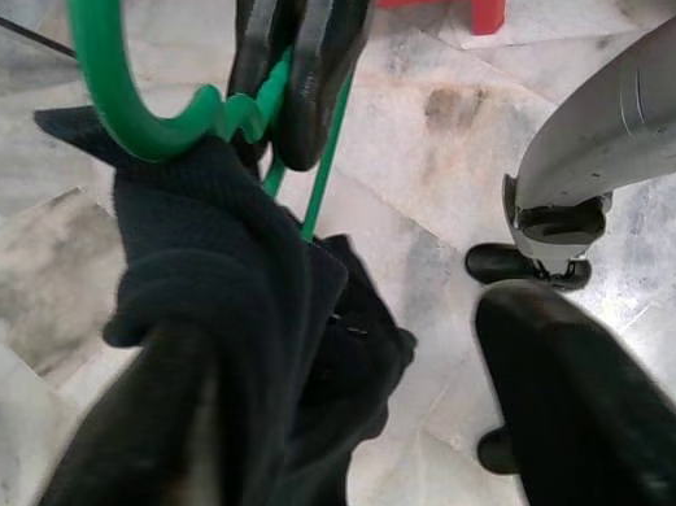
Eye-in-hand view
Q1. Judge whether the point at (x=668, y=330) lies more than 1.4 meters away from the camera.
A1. No.

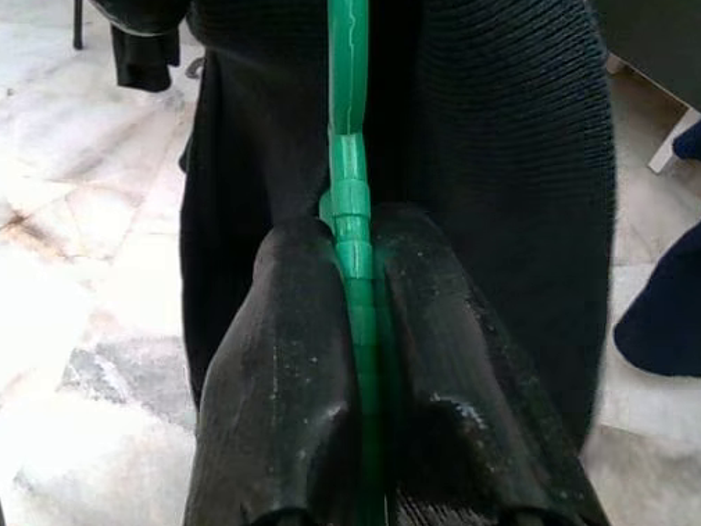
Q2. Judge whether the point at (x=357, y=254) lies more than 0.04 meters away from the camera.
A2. Yes.

